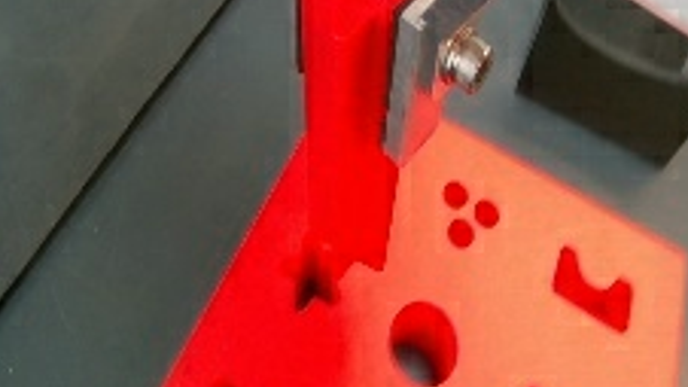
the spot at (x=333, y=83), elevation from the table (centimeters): 18.6
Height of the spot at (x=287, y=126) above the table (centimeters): 0.0
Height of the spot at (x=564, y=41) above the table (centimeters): 5.1
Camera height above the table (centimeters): 28.5
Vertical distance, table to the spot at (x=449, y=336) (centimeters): 4.2
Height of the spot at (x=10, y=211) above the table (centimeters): 2.5
